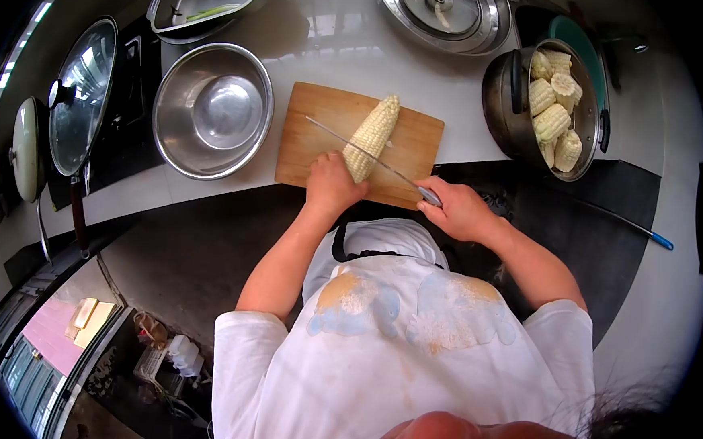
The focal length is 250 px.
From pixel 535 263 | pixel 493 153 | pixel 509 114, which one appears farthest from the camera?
pixel 493 153

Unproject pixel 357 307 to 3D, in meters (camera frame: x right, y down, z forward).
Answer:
(0.006, 0.089, 0.239)

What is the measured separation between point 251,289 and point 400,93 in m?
0.455

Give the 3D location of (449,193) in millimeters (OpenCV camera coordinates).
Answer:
(134, -35, 318)

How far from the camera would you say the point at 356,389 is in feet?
0.560

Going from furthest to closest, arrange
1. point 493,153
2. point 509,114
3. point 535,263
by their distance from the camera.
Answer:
point 493,153, point 509,114, point 535,263

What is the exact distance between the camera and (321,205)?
35.8cm

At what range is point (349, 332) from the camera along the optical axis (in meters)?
0.216

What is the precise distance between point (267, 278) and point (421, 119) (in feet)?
1.313

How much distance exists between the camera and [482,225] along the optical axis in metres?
0.303

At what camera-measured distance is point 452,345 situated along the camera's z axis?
7.99 inches

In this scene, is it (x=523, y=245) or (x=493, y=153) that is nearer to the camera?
(x=523, y=245)

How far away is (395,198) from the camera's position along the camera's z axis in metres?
0.502

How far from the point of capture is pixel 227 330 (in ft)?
0.892

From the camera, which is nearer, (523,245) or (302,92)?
(523,245)

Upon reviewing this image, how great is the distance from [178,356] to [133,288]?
2.481ft

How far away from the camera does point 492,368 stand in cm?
16.9

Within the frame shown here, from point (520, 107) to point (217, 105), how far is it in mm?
560

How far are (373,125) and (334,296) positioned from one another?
284mm

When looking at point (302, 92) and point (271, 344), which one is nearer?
point (271, 344)

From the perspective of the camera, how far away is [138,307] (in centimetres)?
150.9

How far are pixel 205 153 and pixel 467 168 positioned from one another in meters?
1.321

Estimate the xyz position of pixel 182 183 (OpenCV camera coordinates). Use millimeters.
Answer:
(-387, -82, 465)
